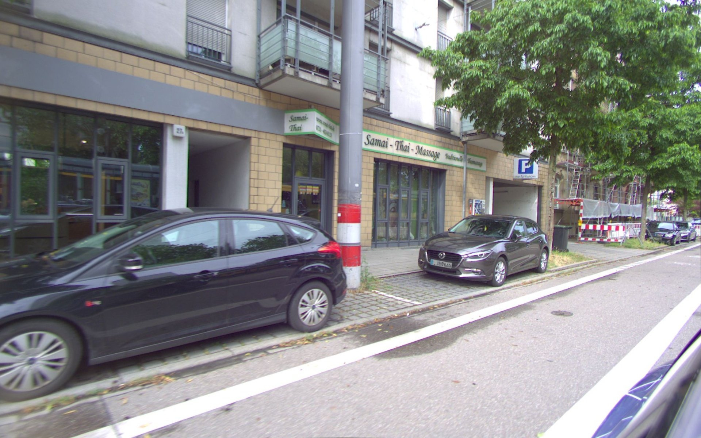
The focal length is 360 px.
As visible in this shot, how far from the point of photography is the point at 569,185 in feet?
75.9

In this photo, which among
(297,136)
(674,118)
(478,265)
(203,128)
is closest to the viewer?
(478,265)

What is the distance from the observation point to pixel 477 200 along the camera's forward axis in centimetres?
1544

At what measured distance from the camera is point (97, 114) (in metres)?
7.29

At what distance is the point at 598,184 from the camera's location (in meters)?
27.5

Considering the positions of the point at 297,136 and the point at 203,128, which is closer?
the point at 203,128

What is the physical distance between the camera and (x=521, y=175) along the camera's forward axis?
59.4 feet

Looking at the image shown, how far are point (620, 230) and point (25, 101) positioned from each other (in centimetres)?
2587

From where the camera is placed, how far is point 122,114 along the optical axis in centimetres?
723

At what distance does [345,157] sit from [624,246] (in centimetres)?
1593

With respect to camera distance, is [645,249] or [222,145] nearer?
[222,145]

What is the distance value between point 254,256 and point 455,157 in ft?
40.5

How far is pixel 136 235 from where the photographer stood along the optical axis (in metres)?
3.37

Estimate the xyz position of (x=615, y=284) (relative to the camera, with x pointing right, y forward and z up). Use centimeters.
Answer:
(604, 811, -149)

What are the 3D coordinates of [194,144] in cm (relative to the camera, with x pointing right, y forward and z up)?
(-442, 1058, 197)

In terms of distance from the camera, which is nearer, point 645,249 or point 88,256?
point 88,256

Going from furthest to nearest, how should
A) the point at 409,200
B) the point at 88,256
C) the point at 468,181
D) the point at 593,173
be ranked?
the point at 593,173 > the point at 468,181 > the point at 409,200 > the point at 88,256

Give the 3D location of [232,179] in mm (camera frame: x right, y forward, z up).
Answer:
(-3135, 9983, 949)

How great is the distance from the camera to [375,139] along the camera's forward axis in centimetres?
1179

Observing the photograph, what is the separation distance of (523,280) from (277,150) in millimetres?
7707

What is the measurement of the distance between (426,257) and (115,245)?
6077mm

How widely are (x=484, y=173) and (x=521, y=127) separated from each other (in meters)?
3.46

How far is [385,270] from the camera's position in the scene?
8.64 meters
